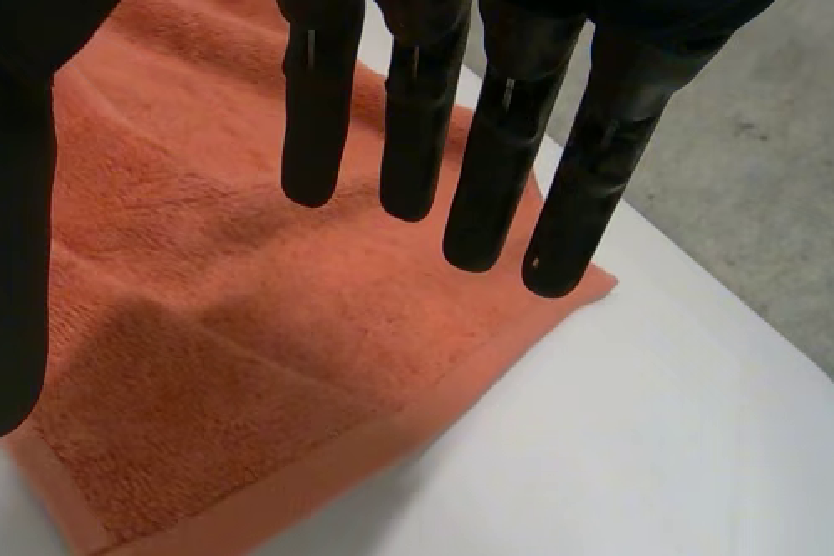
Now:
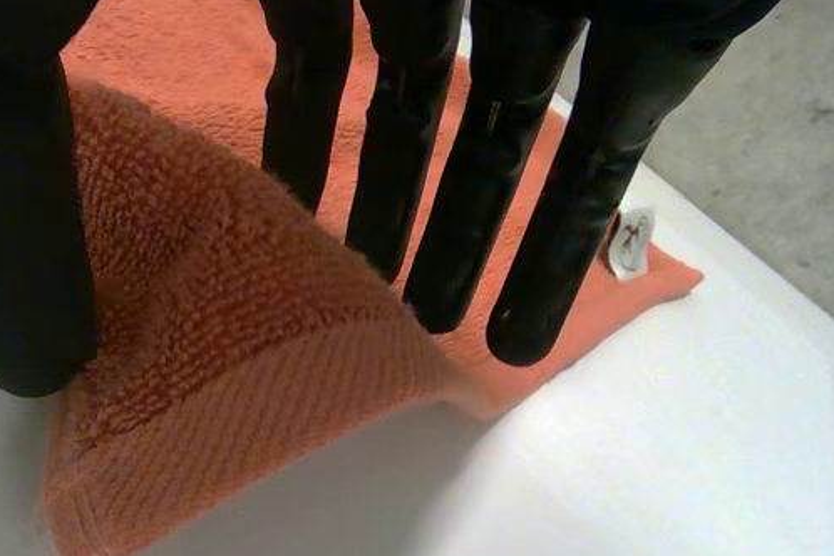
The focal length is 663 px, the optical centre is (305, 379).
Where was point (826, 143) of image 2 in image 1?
[747, 154]
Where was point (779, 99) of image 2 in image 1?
[706, 113]
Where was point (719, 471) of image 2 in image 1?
[629, 499]
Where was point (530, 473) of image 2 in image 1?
[472, 525]
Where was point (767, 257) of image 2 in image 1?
[698, 256]
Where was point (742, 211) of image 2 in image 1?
[676, 215]
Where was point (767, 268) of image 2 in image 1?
[698, 268]
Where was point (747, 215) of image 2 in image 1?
[680, 218]
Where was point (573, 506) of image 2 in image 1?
[506, 550]
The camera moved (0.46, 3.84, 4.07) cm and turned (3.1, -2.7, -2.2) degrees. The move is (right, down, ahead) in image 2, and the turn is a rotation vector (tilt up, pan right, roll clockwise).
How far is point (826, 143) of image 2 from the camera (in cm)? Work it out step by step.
Match in image 1: (747, 154)
Lens distortion: small
Without the rotation = (747, 154) rotated by (-3.1, 2.7, 2.2) degrees = (794, 204)
Shift in y = 204 − 143 = 61 px
Pixels from centre = 204 − 379 = -175 px
Depth = (focal length × move down − pixels from centre × move ahead) ÷ shift = (663 × 3.84 − (-175) × 4.07) ÷ 61 = (2545.92 − (-712.25)) ÷ 61 = 3258.17 ÷ 61 = 53.4 cm
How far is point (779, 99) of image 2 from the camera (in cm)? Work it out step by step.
Match in image 1: (706, 113)
Lens distortion: small
Without the rotation = (706, 113) rotated by (-3.1, 2.7, 2.2) degrees = (751, 163)
Shift in y = 163 − 99 = 64 px
Pixels from centre = 163 − 379 = -216 px
Depth = (focal length × move down − pixels from centre × move ahead) ÷ shift = (663 × 3.84 − (-216) × 4.07) ÷ 64 = (2545.92 − (-879.12)) ÷ 64 = 3425.04 ÷ 64 = 53.5 cm
